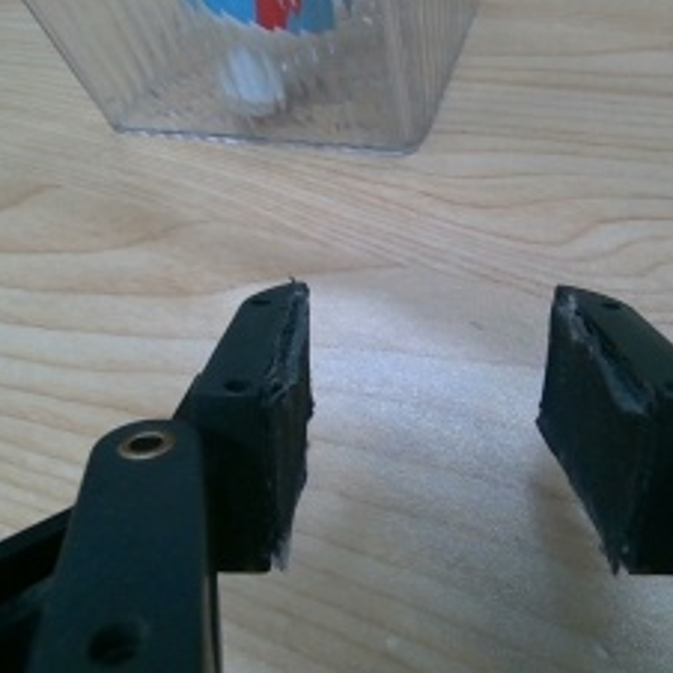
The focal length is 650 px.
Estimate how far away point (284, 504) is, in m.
0.082
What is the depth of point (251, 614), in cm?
11.2
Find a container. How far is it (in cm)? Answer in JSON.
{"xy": [227, 49], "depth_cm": 15.4}
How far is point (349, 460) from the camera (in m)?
0.125
